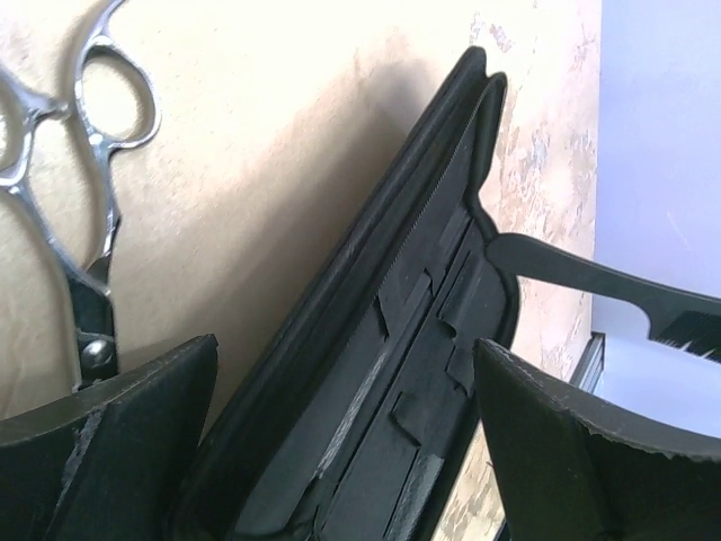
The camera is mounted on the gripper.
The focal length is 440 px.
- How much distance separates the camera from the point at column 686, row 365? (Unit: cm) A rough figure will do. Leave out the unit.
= 68
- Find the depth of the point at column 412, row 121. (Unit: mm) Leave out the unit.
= 231
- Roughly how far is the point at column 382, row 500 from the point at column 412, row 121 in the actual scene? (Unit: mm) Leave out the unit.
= 205
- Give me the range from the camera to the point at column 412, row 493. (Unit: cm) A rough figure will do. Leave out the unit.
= 26
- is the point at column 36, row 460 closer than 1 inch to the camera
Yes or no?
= No
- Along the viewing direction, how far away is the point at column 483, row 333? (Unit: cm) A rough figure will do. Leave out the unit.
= 31
